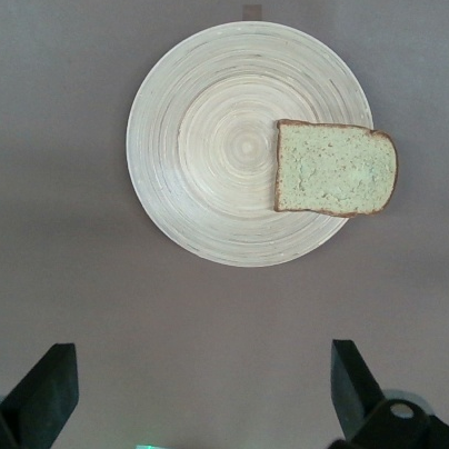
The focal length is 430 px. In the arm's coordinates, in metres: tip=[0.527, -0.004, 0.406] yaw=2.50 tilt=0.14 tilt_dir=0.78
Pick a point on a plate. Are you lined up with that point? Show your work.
Plate: pixel (213, 98)
Going straight down, the gripper lands at: (231, 165)
Error right in the picture: about -0.021 m
Error up in the picture: about 0.087 m
Picture right, in the arm's axes = (cos(yaw), sin(yaw)) = (cos(2.50), sin(2.50)) = (-0.801, 0.598)
Picture up, in the arm's axes = (-sin(yaw), cos(yaw)) = (-0.598, -0.801)
Move = error right * picture right + error up * picture up = -0.021 * (-0.801, 0.598) + 0.087 * (-0.598, -0.801) = (-0.035, -0.082) m
New position = tip + move = (0.527, -0.004) + (-0.035, -0.082) = (0.492, -0.086) m
Length of the move = sqrt((-0.035)^2 + (-0.082)^2) = 0.089 m
Lined up (within 0.02 m)? 0.089 >= 0.02, so no
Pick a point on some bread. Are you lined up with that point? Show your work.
Bread: pixel (337, 170)
Going straight down, the gripper lands at: (231, 165)
Error right in the picture: about 0.129 m
Error up in the picture: about 0.000 m
Picture right, in the arm's axes = (cos(yaw), sin(yaw)) = (cos(2.50), sin(2.50)) = (-0.801, 0.598)
Picture up, in the arm's axes = (-sin(yaw), cos(yaw)) = (-0.598, -0.801)
Move = error right * picture right + error up * picture up = 0.129 * (-0.801, 0.598) + 0.000 * (-0.598, -0.801) = (-0.103, 0.077) m
New position = tip + move = (0.527, -0.004) + (-0.103, 0.077) = (0.424, 0.073) m
Length of the move = sqrt((-0.103)^2 + 0.077^2) = 0.129 m
Lined up (within 0.02 m)? 0.129 >= 0.02, so no
